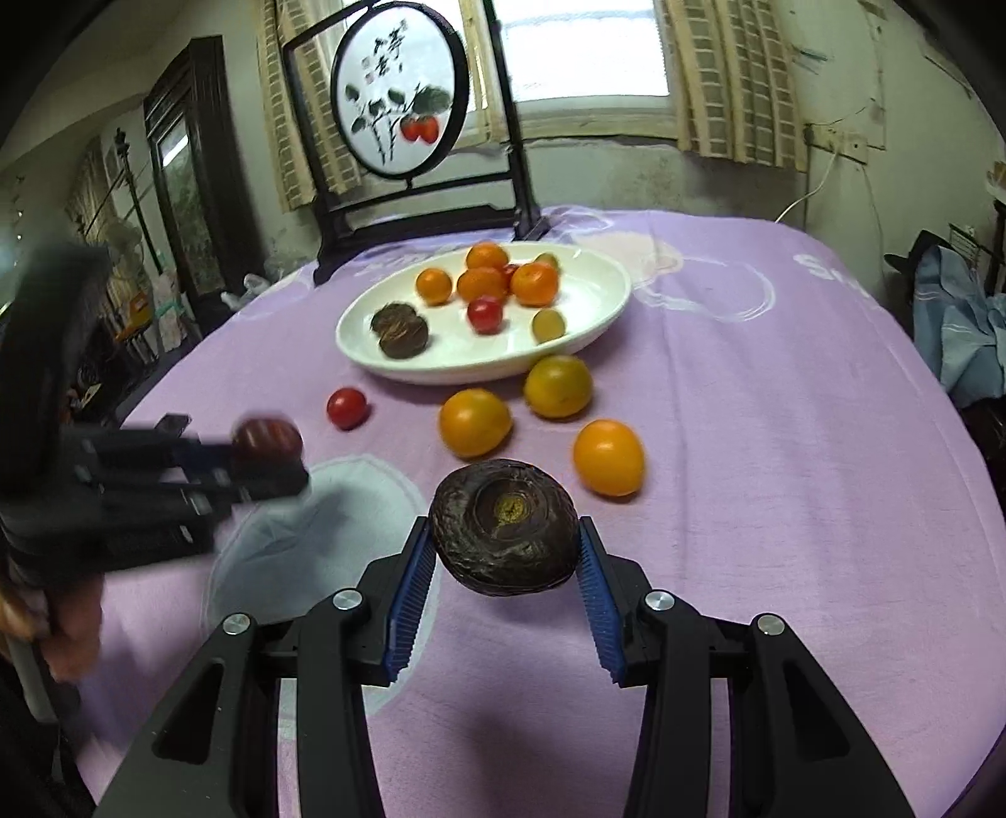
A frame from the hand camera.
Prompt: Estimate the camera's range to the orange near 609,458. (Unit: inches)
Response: approx. 6.9 inches

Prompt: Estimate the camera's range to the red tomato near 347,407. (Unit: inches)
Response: approx. 9.8 inches

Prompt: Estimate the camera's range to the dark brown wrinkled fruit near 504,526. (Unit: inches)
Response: approx. 4.2 inches

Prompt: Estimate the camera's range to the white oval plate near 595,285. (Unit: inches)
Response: approx. 13.2 inches

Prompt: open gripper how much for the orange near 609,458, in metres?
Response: approx. 0.034 metres

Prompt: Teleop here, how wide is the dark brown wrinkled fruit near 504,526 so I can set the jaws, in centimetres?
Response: approx. 4.3 centimetres

